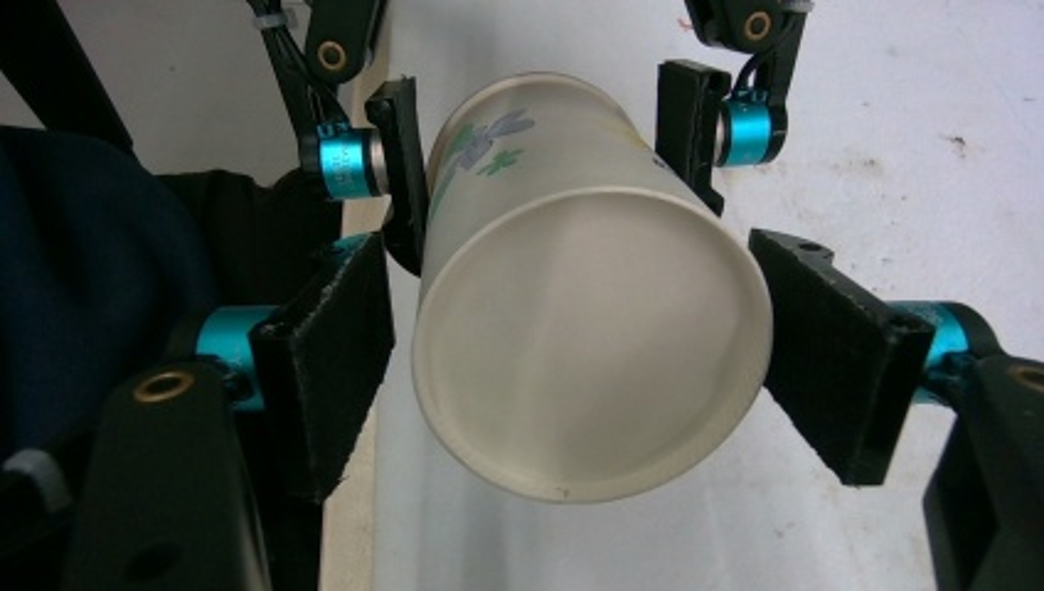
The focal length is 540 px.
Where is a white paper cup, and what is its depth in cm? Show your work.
Position in the image: (592, 338)
Edge pixels: (428, 419), (686, 190)
Span in pixels = √((686 - 428)² + (419 - 190)²) = 345 px
Actual span ≈ 4.7 cm
Depth = focal length × actual span / span in pixels = 540 × 4.7 / 345 = 7.4 cm
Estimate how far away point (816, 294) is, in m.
0.077
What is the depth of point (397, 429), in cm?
16.7
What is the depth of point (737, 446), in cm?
17.1
